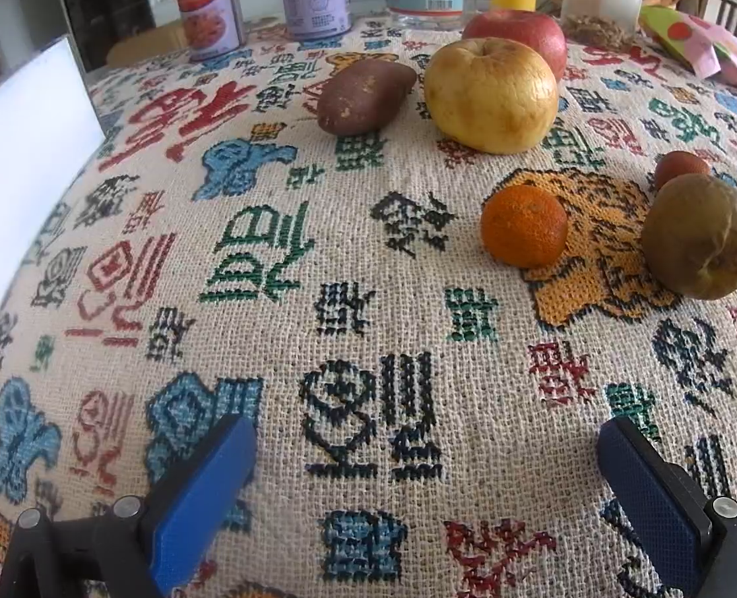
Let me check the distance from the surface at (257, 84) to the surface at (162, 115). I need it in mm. 79 millimetres
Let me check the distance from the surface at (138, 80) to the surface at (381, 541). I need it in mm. 480 millimetres
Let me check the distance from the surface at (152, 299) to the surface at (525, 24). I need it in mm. 235 millimetres
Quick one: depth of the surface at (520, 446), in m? 0.102 metres
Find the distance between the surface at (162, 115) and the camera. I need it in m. 0.267 metres
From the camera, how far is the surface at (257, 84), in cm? 27.2 centimetres
